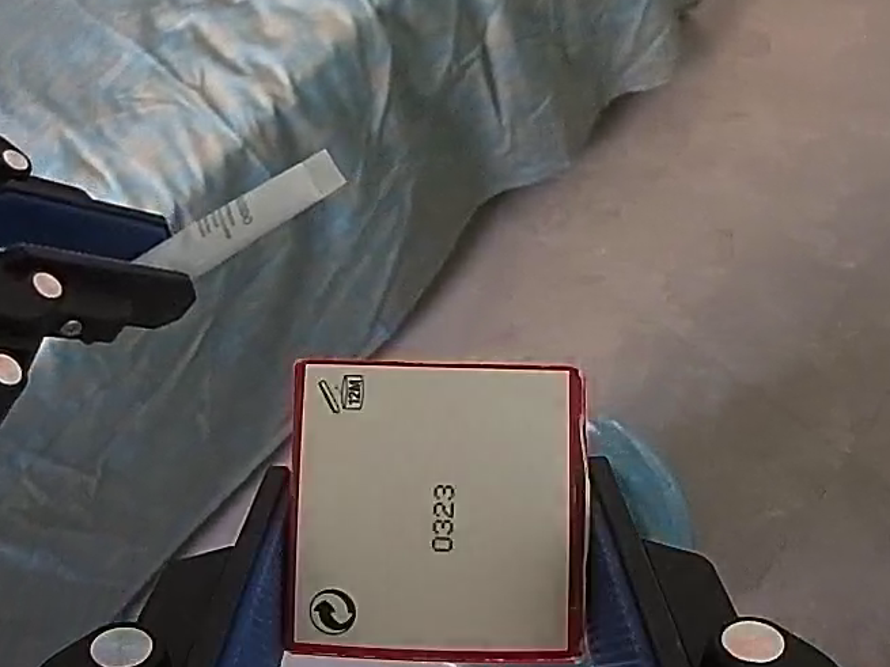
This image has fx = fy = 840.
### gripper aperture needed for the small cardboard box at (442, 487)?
0.038 metres.

